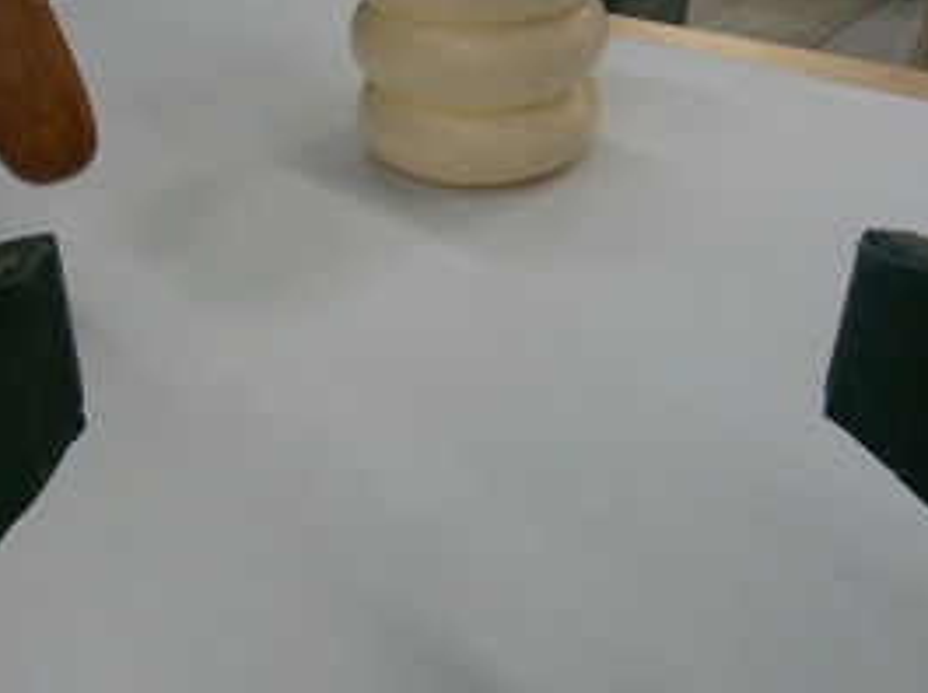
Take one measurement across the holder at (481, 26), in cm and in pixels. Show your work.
Actual span ≈ 9.7 cm
Opposite edges: (351, 35), (607, 35)
Span in pixels = 607 − 351 = 256 px
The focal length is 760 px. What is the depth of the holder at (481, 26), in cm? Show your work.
Depth = focal length × actual span ÷ span in pixels = 760 × 9.7 ÷ 256 = 28.8 cm
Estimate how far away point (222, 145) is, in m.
0.351
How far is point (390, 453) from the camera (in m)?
0.196
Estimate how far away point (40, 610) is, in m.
0.164
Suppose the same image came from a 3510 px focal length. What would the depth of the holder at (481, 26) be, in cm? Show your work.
Depth = focal length × actual span ÷ span in pixels = 3510 × 9.7 ÷ 256 = 133.0 cm
